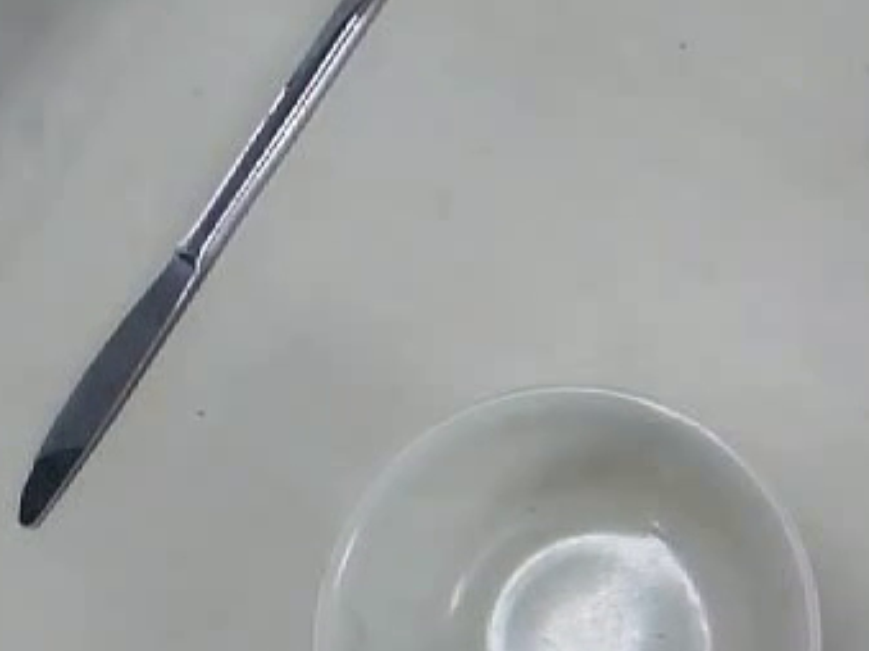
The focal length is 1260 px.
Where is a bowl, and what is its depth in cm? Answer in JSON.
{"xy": [570, 649], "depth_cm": 35.2}
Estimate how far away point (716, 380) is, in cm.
36.5
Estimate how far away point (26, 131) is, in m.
0.44
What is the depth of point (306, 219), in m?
0.41
